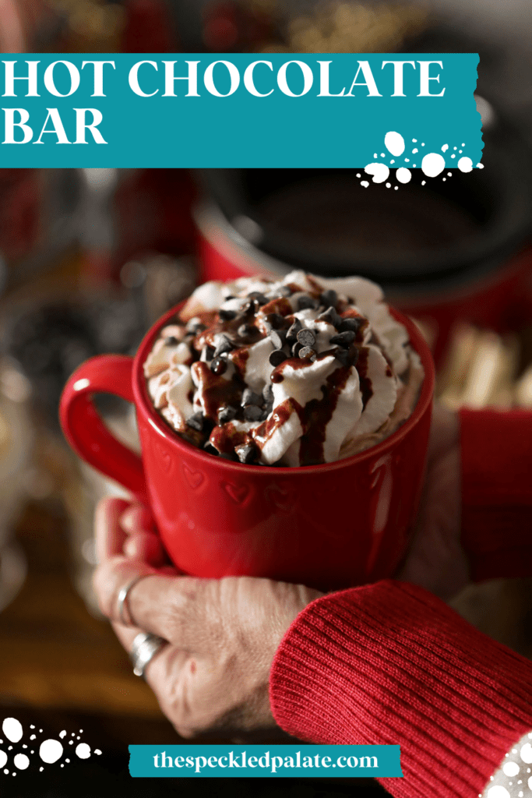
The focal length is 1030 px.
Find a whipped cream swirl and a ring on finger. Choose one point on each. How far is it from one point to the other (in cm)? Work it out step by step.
Whipped cream swirl: pixel (286, 369), depth ~ 32.4 cm
Ring on finger: pixel (144, 651), depth ~ 39.6 cm
Offset in the image plane ~ 11.9 cm
Depth offset = 39.6 - 32.4 = 7.2 cm
Distance = sqrt(offset in the image plane**2 + depth offset**2) = sqrt(11.9**2 + 7.2**2) = 13.9 cm
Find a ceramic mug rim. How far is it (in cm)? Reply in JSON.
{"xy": [280, 470], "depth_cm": 31.8}
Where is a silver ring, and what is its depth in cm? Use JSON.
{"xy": [125, 598], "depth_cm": 38.4}
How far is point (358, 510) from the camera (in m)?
0.338
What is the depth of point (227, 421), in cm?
32.7
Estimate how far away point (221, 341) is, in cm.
33.3
